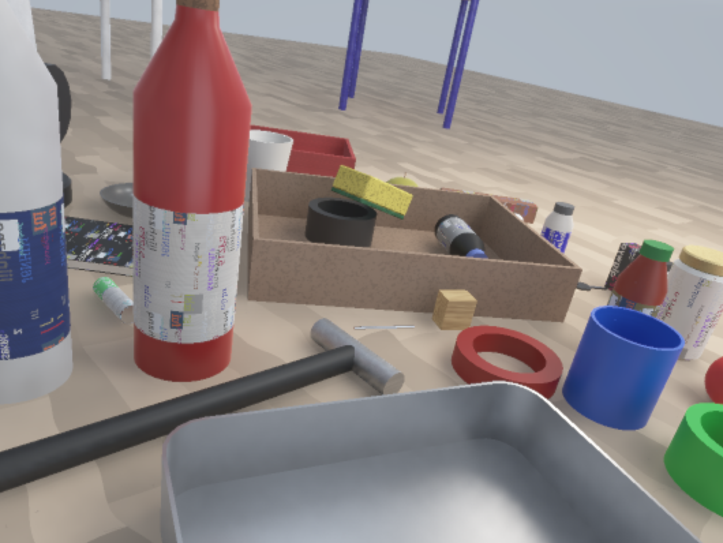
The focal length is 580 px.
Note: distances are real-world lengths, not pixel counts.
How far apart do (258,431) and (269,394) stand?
9.2 centimetres

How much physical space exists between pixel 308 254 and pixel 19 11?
45.6 cm

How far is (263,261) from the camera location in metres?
0.639

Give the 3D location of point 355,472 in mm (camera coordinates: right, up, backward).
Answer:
(-5, -151, -428)

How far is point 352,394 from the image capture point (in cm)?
52.3

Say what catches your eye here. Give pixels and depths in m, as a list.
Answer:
- block (453,310): 0.662 m
- jar (697,295): 0.665 m

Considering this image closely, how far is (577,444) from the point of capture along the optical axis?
0.428 m

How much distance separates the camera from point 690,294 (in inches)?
26.34

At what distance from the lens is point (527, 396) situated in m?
0.470

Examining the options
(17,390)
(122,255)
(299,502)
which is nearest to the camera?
(299,502)

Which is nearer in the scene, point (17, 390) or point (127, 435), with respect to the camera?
point (127, 435)

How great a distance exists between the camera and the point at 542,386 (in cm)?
55.5

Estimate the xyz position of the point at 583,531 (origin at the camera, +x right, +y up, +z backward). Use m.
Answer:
(0.159, -0.187, -0.414)

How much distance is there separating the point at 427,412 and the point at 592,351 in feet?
0.627

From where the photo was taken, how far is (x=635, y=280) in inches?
24.07

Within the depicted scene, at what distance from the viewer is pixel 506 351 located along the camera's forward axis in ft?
2.097

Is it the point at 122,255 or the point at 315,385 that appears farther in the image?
the point at 122,255

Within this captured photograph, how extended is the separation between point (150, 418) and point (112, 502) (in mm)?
64
